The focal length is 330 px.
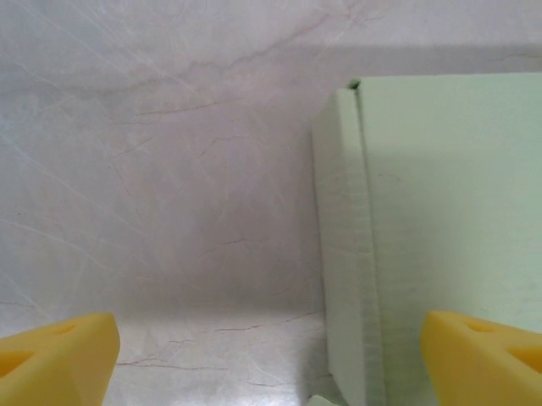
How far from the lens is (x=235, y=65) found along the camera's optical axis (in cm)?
13.6

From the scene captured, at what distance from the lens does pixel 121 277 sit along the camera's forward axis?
0.418 ft

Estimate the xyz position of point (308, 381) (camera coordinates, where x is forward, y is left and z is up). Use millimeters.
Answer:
(132, -17, -71)

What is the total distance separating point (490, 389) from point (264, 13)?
145mm

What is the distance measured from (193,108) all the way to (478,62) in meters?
0.127

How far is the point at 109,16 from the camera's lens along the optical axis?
13.2 cm

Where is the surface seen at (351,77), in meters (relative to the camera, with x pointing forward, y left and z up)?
(0.141, -0.036, 0.054)

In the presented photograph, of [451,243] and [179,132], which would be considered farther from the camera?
[179,132]

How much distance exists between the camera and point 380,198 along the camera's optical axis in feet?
0.324

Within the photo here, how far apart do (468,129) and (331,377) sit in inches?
4.12

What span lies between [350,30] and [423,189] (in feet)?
0.271

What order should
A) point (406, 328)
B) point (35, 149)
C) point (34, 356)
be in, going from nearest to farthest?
point (34, 356), point (406, 328), point (35, 149)

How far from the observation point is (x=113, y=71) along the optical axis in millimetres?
131

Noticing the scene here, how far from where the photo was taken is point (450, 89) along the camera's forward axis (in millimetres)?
105

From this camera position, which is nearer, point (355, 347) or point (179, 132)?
point (355, 347)

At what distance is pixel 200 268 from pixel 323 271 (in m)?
0.049

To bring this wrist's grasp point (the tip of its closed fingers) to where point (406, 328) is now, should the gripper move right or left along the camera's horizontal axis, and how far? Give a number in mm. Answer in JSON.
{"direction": "right", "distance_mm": 40}

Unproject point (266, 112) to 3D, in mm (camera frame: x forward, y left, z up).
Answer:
(137, 0, 38)

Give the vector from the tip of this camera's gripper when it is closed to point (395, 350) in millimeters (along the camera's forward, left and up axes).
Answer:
(3, -37, -7)

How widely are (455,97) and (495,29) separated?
0.077 meters

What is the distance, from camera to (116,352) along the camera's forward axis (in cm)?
9.4

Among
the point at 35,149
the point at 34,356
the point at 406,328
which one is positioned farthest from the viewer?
the point at 35,149

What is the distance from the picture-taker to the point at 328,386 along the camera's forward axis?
0.133m

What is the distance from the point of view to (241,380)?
0.426 ft

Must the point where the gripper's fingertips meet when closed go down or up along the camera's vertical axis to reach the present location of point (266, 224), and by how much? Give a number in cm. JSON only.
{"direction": "up", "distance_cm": 2.7}

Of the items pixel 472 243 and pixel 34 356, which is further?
pixel 472 243

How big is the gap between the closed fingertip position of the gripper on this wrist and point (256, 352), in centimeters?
4.5
